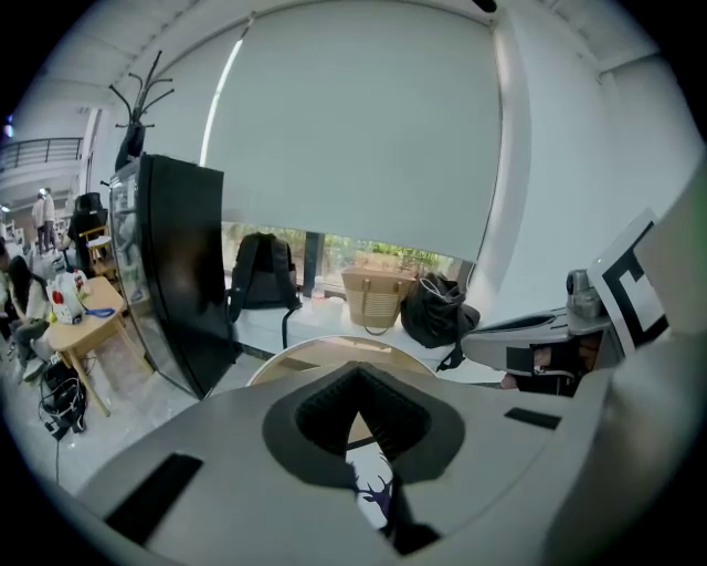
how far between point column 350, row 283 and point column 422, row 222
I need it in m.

About 0.443 metres, straight-line.

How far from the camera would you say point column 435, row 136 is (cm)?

Close to 59.0 centimetres.

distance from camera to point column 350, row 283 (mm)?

Looks like 753 millimetres.

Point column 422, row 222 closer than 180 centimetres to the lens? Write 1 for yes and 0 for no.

1

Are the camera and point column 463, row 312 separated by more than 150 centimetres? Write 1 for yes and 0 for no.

0

